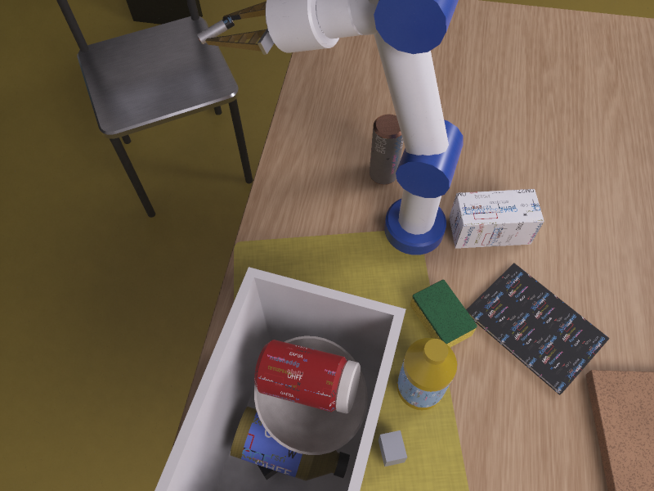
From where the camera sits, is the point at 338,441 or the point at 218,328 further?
the point at 218,328

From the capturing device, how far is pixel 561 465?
31.64 inches

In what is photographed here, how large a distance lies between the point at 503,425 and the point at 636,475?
0.177 m

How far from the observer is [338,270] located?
3.154 feet

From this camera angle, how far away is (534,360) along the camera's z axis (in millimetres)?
871

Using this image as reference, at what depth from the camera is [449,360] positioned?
2.450 ft

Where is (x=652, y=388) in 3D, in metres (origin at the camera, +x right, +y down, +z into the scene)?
(0.471, 0.206, 0.833)

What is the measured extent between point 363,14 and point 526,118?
61.3 centimetres

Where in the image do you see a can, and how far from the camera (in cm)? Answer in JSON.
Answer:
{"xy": [385, 149], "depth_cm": 96.3}

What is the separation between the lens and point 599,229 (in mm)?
998

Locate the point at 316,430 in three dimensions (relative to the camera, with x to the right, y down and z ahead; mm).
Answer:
(-13, 238, 739)

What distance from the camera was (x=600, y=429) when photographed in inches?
32.03

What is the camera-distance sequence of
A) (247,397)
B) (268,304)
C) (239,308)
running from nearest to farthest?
(239,308)
(268,304)
(247,397)

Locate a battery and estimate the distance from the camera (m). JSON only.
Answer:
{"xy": [216, 29], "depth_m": 0.760}

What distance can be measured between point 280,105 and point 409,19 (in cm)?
59.0

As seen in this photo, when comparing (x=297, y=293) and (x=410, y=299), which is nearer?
(x=297, y=293)

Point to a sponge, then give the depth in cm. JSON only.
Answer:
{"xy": [443, 313], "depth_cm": 87.8}

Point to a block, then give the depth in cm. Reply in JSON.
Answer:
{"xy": [392, 448], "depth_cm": 78.0}

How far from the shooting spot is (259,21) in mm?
2652

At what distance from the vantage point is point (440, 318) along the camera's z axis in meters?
0.874

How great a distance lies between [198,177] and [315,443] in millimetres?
1638
